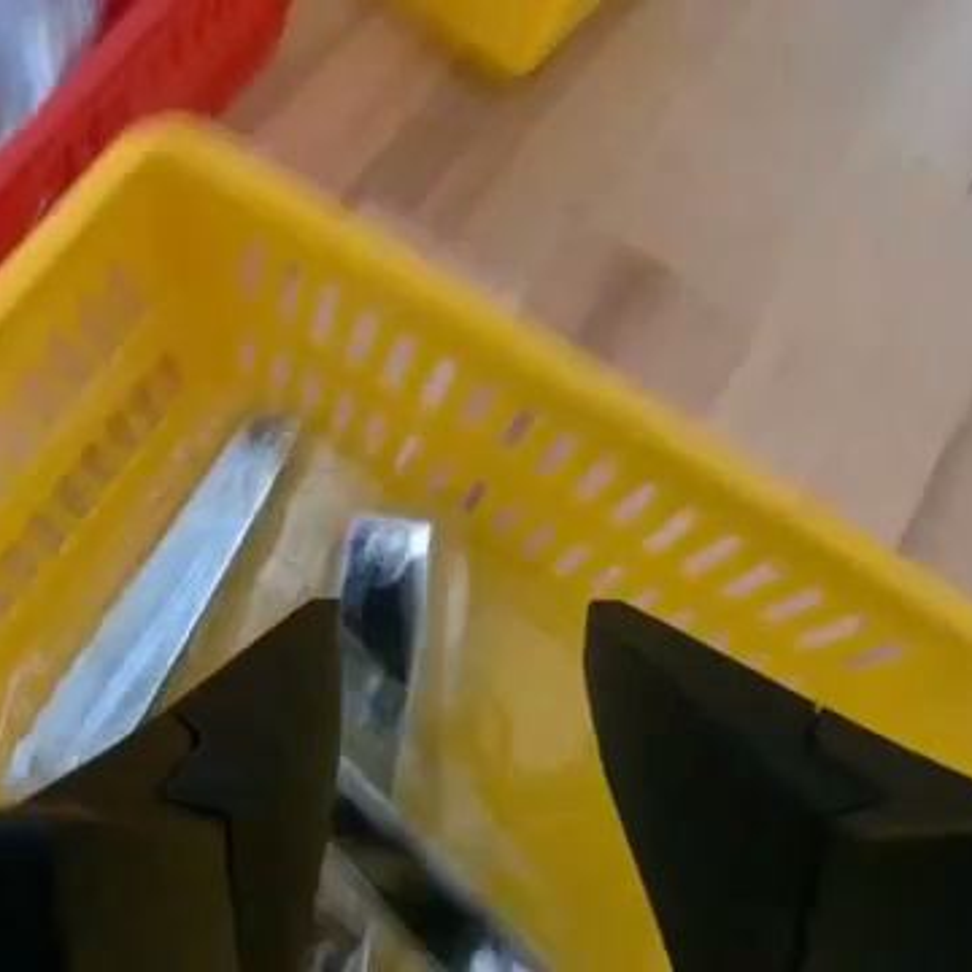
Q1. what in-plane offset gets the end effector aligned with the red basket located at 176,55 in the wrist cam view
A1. left by 47 mm, up by 75 mm

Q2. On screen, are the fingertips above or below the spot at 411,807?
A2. above

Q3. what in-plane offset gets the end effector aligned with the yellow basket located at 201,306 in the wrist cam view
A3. left by 43 mm, up by 35 mm

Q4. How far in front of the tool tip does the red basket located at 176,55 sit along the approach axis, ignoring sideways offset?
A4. 69 mm

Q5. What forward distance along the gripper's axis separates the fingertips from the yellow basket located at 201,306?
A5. 54 mm

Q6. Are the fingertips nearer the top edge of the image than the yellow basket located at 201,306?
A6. no

